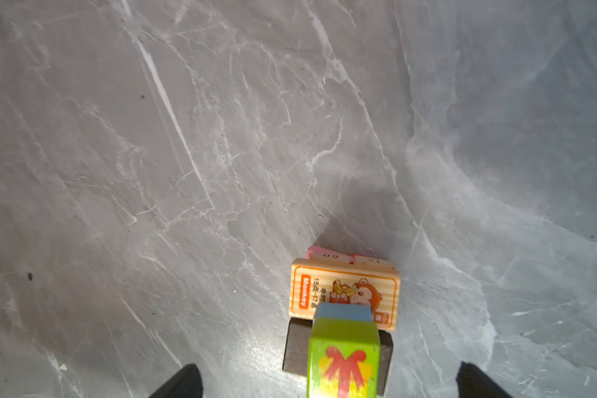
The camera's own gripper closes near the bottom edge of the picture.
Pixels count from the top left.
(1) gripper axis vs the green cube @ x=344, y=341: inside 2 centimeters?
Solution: yes
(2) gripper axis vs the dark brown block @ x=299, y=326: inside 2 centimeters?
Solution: no
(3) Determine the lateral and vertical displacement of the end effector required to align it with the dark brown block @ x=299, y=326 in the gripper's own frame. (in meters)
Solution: It's 0.015 meters left and 0.026 meters down in the gripper's frame.
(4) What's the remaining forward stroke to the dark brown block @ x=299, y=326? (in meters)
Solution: Approx. 0.048 meters.
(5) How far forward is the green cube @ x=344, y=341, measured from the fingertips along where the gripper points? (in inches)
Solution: The green cube @ x=344, y=341: 0.6 inches.
